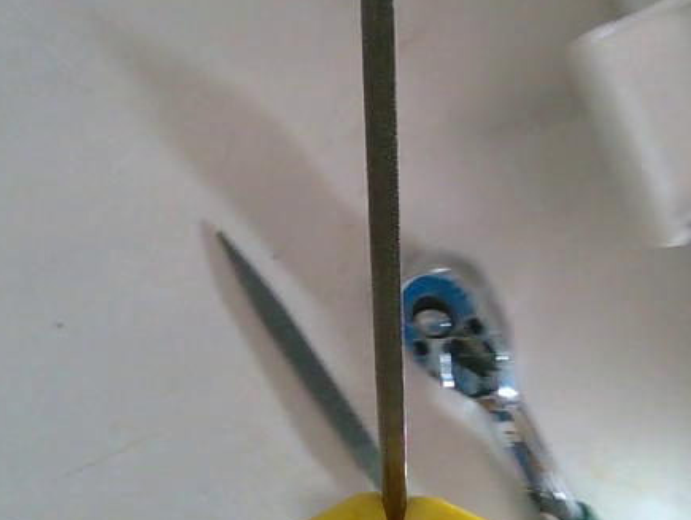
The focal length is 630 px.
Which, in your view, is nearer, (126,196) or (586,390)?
(126,196)

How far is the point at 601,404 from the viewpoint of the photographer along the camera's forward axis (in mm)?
187

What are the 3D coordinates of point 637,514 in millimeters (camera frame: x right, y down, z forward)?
(95, 82, 191)

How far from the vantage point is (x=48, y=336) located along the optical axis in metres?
0.162

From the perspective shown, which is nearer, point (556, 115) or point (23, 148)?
point (23, 148)

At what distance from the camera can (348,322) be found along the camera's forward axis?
174mm

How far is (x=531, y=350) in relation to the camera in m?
0.183

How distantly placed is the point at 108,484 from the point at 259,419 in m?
0.042

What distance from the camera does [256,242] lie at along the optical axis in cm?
16.9

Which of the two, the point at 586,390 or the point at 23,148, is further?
the point at 586,390

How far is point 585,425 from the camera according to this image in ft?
0.612

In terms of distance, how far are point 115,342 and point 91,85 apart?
0.212ft

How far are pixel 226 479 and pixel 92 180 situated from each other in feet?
0.281

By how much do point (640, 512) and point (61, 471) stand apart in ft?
0.570

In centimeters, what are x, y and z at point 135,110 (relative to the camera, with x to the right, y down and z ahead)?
(-5.3, -3.7, 16.3)

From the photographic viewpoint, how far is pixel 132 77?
0.535ft

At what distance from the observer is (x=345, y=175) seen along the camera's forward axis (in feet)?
0.565
